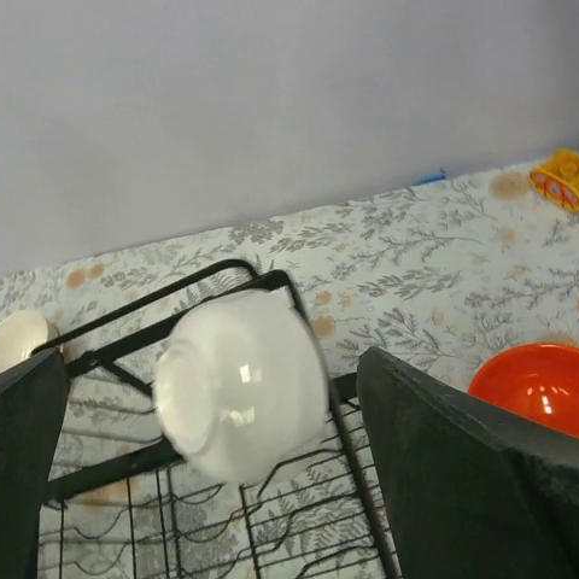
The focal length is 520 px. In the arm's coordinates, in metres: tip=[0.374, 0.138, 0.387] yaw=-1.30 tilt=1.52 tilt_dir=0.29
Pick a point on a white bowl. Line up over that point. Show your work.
White bowl: at (239, 392)
Where the gripper would land: (422, 567)
Gap right in the picture ≈ -0.032 m
Gap up in the picture ≈ 0.038 m
Picture right, in the arm's axes = (cos(yaw), sin(yaw)) = (cos(-1.30), sin(-1.30)) = (0.267, -0.964)
Picture up, in the arm's axes = (-sin(yaw), cos(yaw)) = (0.964, 0.267)
Move = gap right × picture right + gap up × picture up = -0.032 × (0.267, -0.964) + 0.038 × (0.964, 0.267) = (0.028, 0.041) m
Target = tip + move = (0.374, 0.138) + (0.028, 0.041) = (0.402, 0.179) m
Length of the move = √(0.028² + 0.041²) = 0.050 m
Lined up already (within 0.02 m)? 0.050 ≥ 0.02, so no
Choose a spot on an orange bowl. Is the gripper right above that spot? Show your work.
Orange bowl: at (551, 382)
Where the gripper would land: (422, 567)
Gap right in the picture ≈ 0.132 m
Gap up in the picture ≈ 0.112 m
Picture right, in the arm's axes = (cos(yaw), sin(yaw)) = (cos(-1.30), sin(-1.30)) = (0.267, -0.964)
Picture up, in the arm's axes = (-sin(yaw), cos(yaw)) = (0.964, 0.267)
Move = gap right × picture right + gap up × picture up = 0.132 × (0.267, -0.964) + 0.112 × (0.964, 0.267) = (0.143, -0.097) m
Target = tip + move = (0.374, 0.138) + (0.143, -0.097) = (0.517, 0.041) m
Length of the move = √(0.143² + (-0.097)²) = 0.173 m
Lined up (within 0.02 m)? 0.173 ≥ 0.02, so no
